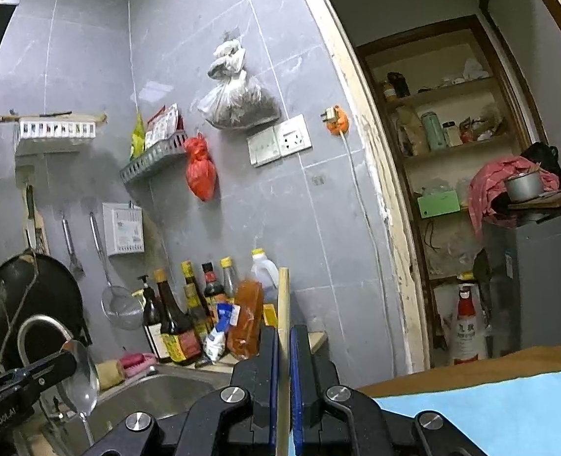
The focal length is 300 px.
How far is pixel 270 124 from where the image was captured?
0.757 meters

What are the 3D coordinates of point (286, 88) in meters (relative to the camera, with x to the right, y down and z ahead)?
(0.017, -0.362, 0.730)

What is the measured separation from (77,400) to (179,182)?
854mm

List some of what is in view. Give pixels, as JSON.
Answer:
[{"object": "upright wooden chopstick", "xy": [284, 310]}]

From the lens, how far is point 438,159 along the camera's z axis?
1.742m

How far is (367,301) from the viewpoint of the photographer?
0.699 metres

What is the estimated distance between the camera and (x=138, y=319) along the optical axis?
81.7 centimetres

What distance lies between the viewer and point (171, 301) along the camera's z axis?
766 mm

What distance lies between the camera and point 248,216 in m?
0.833

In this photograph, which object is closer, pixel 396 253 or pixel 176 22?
pixel 396 253

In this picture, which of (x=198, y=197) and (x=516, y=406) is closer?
(x=516, y=406)

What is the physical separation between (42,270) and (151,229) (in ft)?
1.441

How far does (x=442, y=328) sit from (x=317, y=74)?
1761mm

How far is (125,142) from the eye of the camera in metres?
0.978

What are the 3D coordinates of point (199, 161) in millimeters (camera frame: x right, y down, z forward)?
(-227, -189, 822)

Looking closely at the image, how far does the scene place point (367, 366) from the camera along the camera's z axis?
711mm

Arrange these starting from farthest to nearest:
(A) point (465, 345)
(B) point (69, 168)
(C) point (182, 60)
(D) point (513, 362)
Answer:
(A) point (465, 345) > (C) point (182, 60) > (B) point (69, 168) > (D) point (513, 362)

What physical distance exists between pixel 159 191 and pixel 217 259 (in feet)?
1.118
